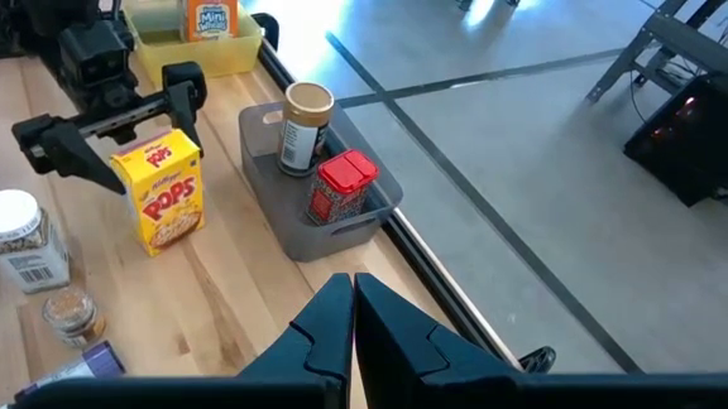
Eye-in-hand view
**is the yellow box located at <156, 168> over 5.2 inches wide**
No.

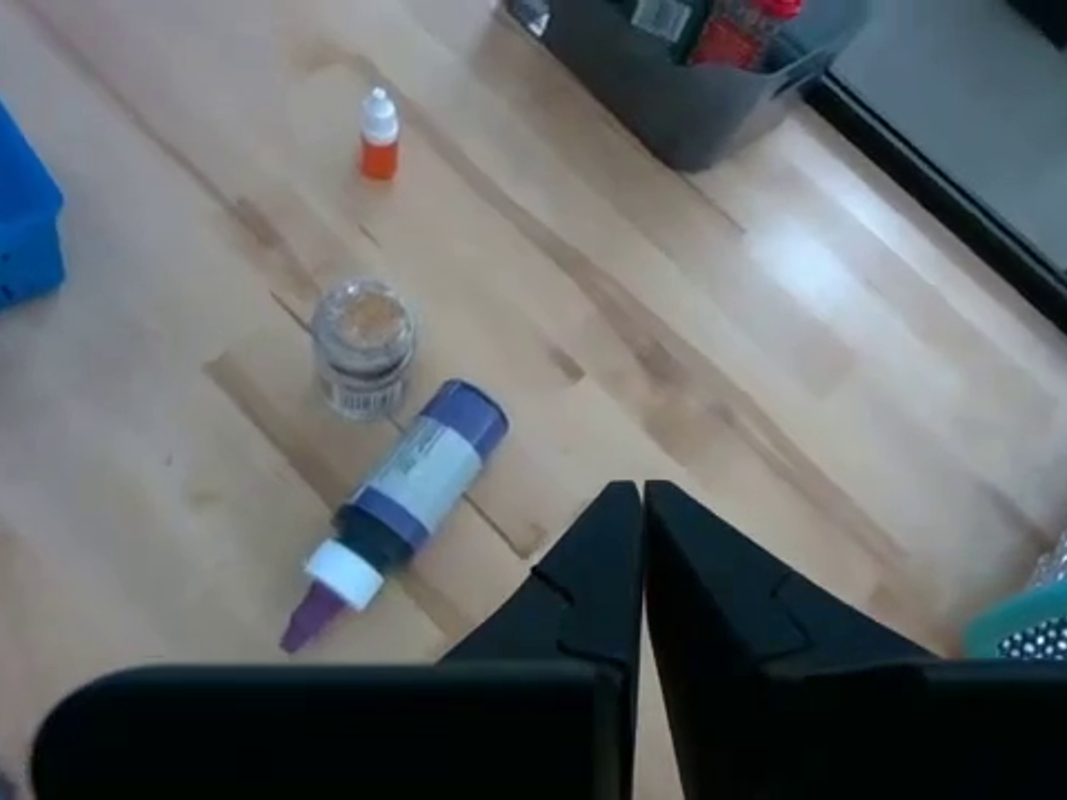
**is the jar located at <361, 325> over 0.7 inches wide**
Yes.

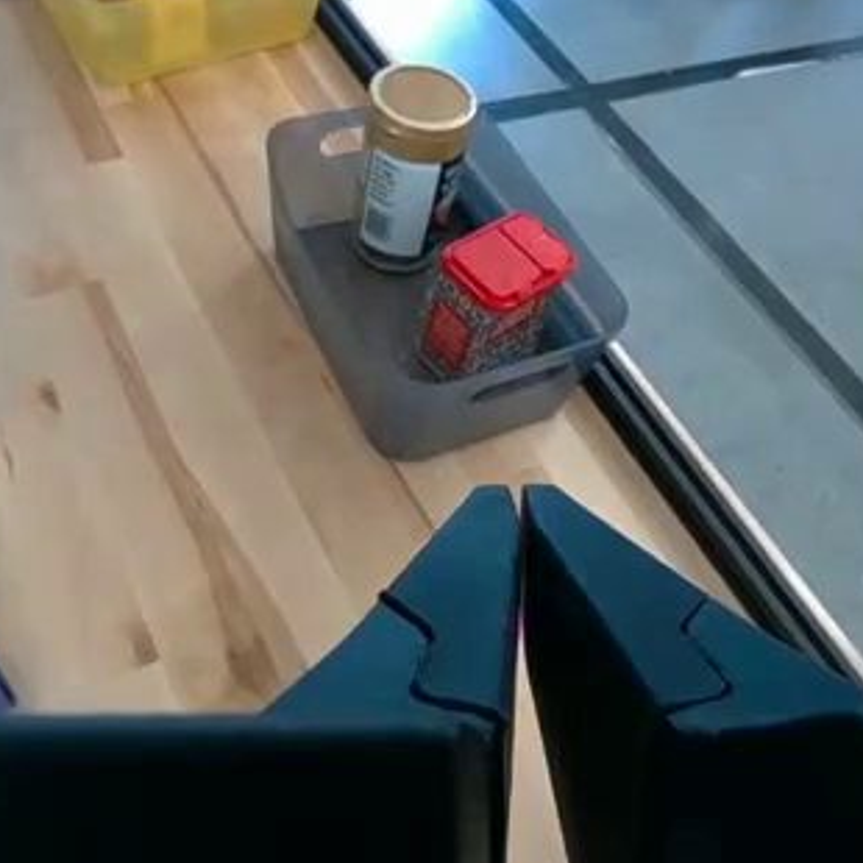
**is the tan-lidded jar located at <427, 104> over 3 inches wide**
No.

